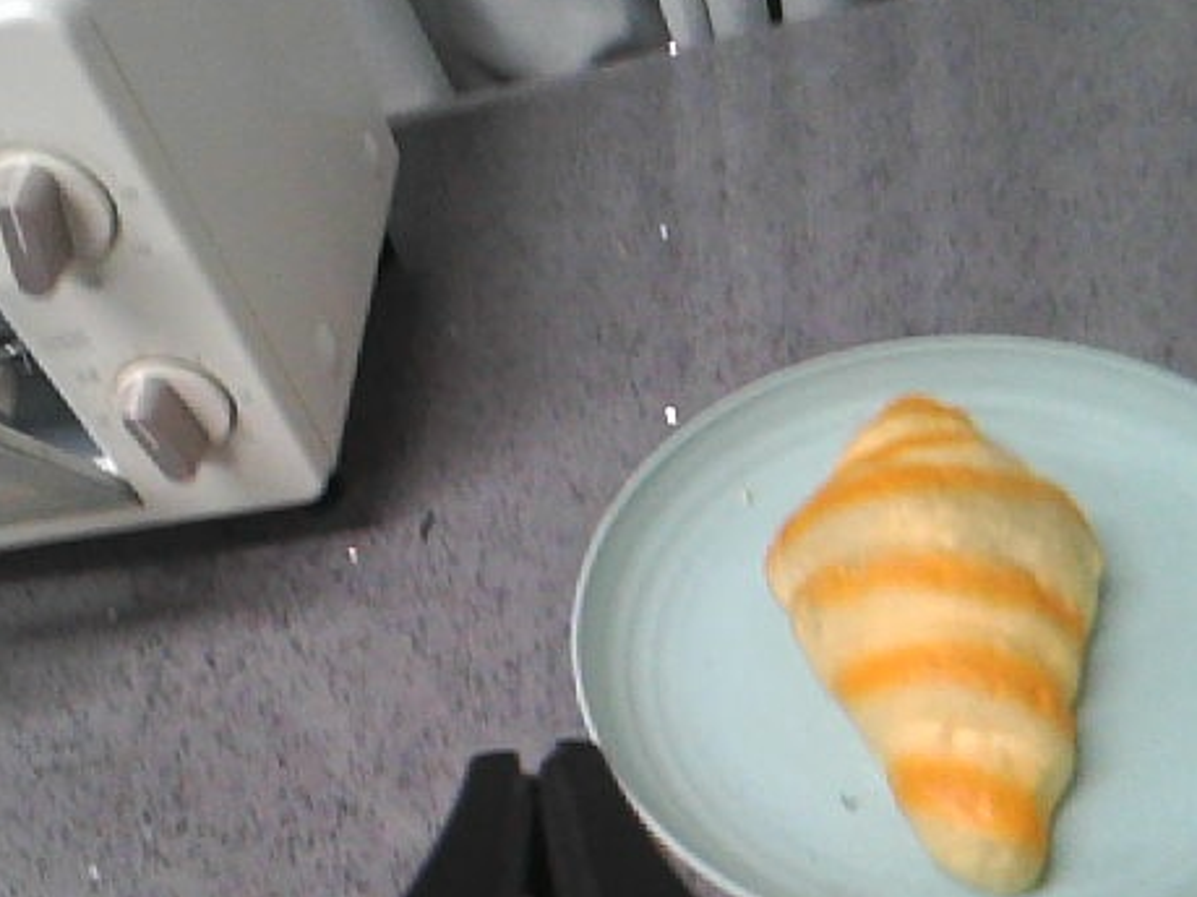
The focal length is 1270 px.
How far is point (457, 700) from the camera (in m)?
0.389
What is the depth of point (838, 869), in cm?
31.6
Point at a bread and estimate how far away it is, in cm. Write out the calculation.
Pixel: (937, 574)
Endpoints: (853, 442), (1067, 781)
Span in the image = √((1067 - 853)² + (781 - 442)²) = 401 px
True span ≈ 11.0 cm
Distance = focal length · true span / span in the image = 1270 · 11.0 / 401 = 34.8 cm
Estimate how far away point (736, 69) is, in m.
0.599
